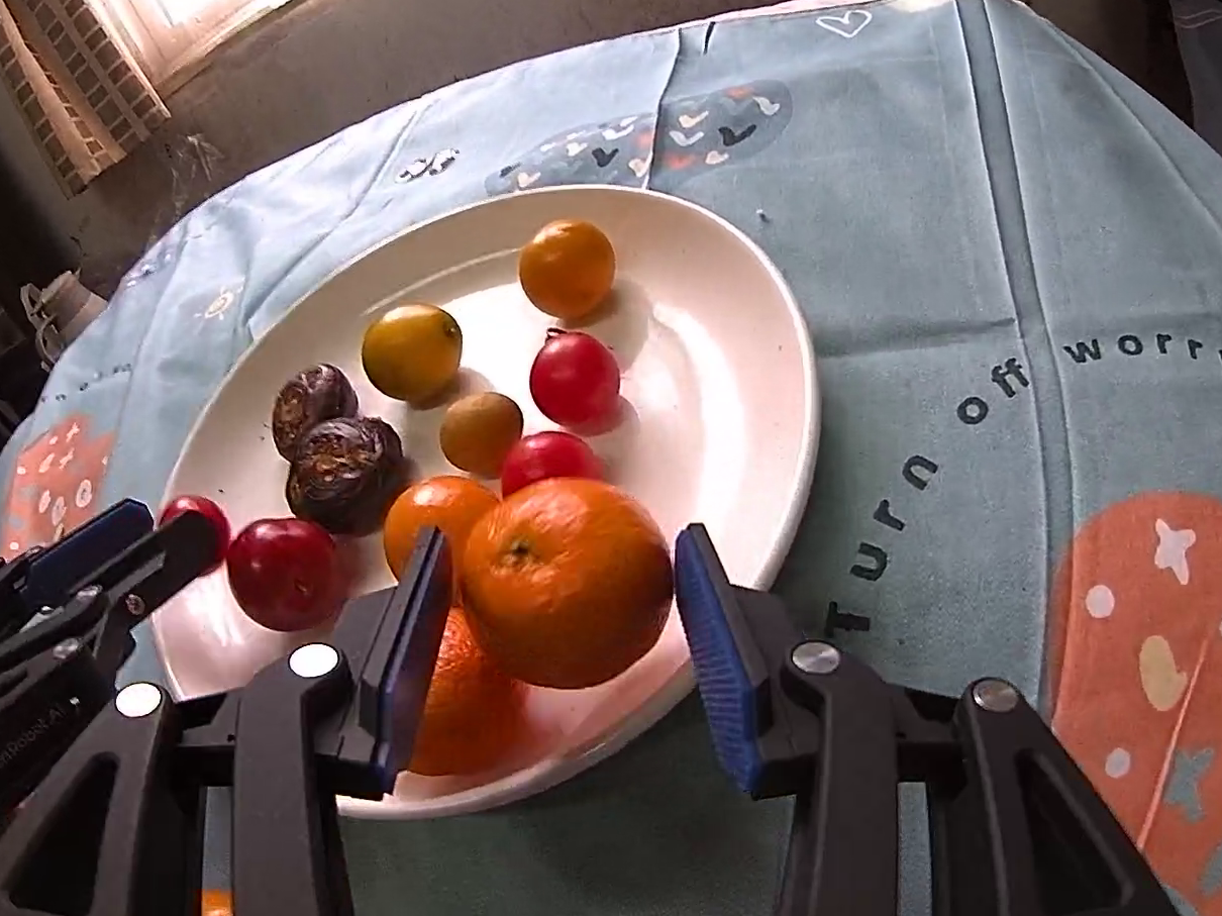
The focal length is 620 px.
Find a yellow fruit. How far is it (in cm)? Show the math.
Pixel: (416, 342)
Edge pixels: (412, 304), (412, 402)
Size in the image = 402 − 304 = 98 px
Real size ≈ 3.7 cm
Depth = focal length × real size / size in the image = 620 × 3.7 / 98 = 23.4 cm
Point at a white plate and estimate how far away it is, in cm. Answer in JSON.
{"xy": [714, 442], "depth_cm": 18.2}
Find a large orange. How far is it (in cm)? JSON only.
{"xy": [568, 571], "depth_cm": 10.4}
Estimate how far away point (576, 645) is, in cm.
10.1
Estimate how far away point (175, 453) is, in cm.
29.2
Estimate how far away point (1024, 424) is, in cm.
14.1
